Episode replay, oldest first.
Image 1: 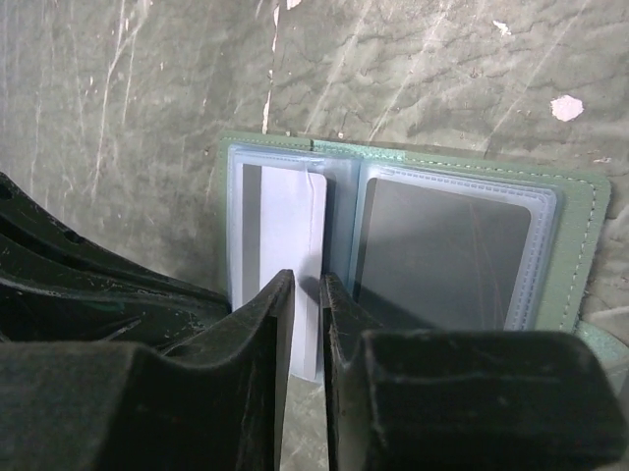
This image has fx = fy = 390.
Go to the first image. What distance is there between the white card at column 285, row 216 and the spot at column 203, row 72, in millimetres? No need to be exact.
100

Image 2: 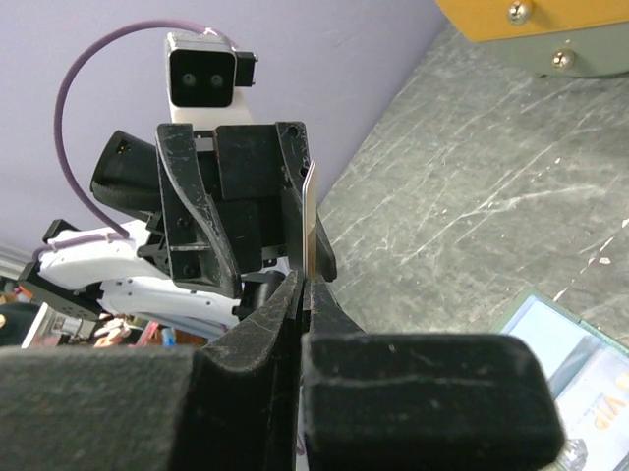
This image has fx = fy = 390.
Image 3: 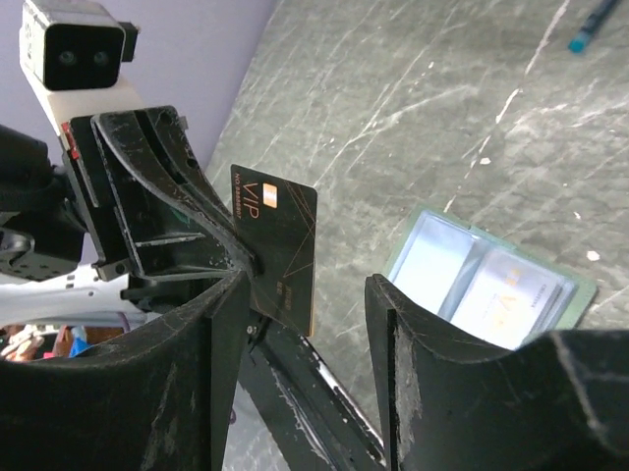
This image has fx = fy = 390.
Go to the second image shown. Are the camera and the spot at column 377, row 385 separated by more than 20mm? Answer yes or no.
yes

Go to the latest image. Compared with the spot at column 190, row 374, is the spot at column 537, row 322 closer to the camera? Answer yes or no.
no

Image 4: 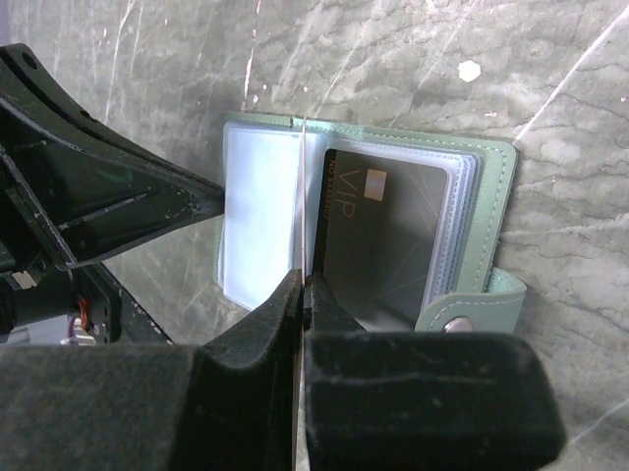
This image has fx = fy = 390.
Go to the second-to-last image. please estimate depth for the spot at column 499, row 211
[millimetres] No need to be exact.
309

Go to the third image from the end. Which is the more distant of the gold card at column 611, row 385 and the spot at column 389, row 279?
spot at column 389, row 279

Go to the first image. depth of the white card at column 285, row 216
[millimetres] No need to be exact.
157

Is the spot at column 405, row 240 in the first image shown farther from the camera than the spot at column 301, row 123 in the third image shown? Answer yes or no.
no

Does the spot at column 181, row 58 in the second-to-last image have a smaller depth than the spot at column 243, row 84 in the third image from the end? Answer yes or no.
no

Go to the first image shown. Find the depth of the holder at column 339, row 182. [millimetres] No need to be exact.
145

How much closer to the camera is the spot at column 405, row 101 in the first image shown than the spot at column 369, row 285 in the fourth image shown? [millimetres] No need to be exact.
24

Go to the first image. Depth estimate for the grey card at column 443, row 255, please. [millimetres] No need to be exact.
123

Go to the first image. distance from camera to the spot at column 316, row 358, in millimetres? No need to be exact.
159

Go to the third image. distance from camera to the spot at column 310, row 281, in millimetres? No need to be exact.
189

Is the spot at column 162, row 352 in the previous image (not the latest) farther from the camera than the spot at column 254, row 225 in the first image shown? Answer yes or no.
no

